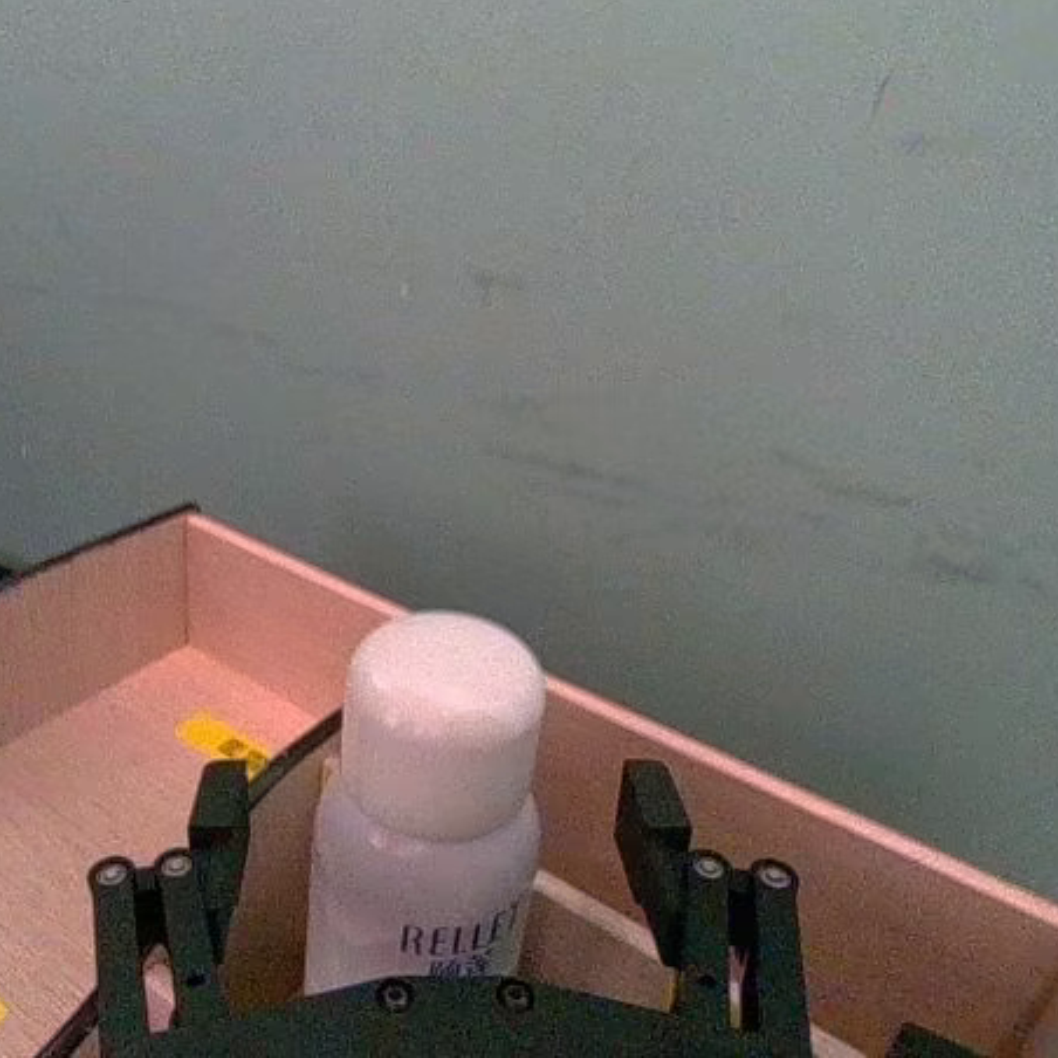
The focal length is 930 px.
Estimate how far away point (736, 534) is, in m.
0.297
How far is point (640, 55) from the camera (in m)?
0.265
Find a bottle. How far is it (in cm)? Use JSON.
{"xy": [427, 818], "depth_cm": 15.6}
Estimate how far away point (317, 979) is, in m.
0.189
